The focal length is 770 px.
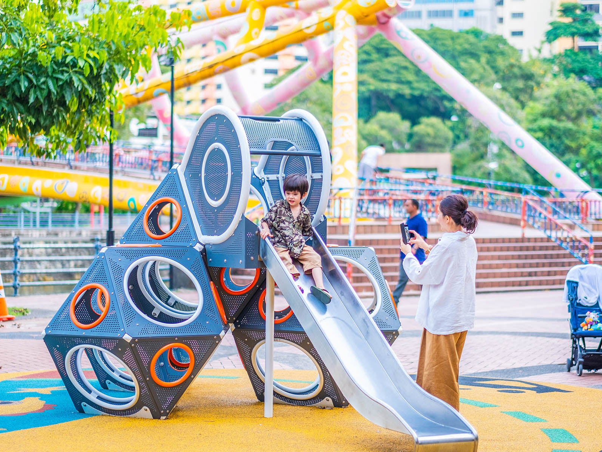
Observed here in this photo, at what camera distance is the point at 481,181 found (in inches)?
1019

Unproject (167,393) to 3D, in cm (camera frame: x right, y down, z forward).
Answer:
(-109, 136, 626)

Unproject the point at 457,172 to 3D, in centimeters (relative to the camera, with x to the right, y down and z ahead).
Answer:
(974, -334, 4812)

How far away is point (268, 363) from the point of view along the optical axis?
20.8 feet

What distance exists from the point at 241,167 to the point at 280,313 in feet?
5.43

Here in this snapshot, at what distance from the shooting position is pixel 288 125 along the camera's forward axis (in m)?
7.16

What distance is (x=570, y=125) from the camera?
3785cm

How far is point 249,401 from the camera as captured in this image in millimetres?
7018

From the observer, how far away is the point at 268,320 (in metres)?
6.41

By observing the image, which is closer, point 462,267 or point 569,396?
point 462,267

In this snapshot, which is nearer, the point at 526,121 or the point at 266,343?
the point at 266,343

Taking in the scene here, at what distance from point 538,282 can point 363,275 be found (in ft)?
15.0

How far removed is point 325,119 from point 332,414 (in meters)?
39.5

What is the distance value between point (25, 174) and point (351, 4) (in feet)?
41.0

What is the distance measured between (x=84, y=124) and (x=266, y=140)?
4.12 metres

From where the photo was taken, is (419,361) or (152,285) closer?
(419,361)

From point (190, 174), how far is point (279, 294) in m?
8.13

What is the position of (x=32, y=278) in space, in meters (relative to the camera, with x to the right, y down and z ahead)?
(-7.53, 1.48, 21.47)

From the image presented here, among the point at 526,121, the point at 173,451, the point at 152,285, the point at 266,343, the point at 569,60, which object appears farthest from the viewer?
the point at 569,60

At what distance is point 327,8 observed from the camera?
2393 centimetres

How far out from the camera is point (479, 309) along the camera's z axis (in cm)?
1404

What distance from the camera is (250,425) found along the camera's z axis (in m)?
6.10

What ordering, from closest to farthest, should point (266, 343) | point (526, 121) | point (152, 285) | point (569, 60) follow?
point (266, 343) → point (152, 285) → point (526, 121) → point (569, 60)
